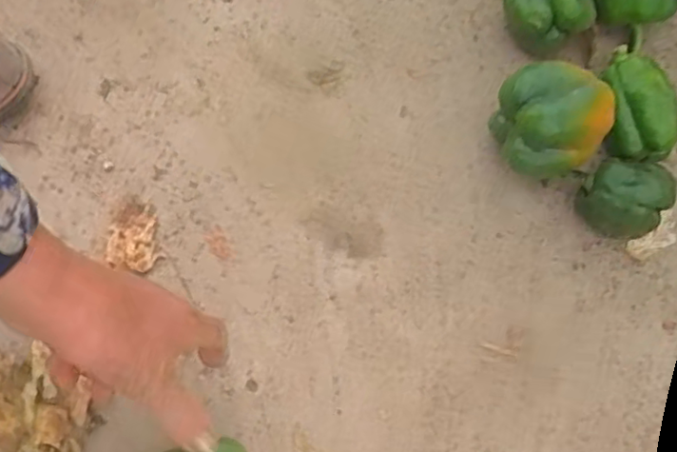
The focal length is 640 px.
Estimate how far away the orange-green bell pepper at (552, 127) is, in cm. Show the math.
Opposite edges: (489, 119), (615, 119)
Physical size ≈ 8.9 cm
Size in the image = 615 - 489 = 126 px
Depth = focal length * physical size / size in the image = 640 * 8.9 / 126 = 45.2 cm
